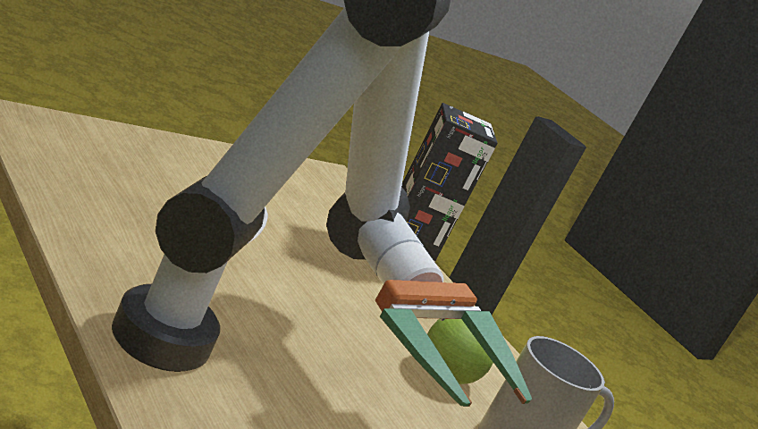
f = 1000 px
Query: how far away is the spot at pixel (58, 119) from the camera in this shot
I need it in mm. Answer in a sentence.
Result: That's 1216 millimeters.
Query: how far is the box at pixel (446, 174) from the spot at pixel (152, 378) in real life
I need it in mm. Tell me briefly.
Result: About 483 millimeters apart.
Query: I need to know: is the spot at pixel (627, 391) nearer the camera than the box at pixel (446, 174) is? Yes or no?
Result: No.
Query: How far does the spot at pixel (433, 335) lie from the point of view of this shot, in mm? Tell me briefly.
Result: 1040 millimeters, roughly.
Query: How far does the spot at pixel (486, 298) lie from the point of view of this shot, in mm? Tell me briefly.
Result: Close to 2444 millimeters.
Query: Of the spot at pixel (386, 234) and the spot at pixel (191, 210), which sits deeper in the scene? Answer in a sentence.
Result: The spot at pixel (386, 234) is further.
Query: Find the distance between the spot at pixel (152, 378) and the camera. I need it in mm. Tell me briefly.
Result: Looks like 840 millimeters.
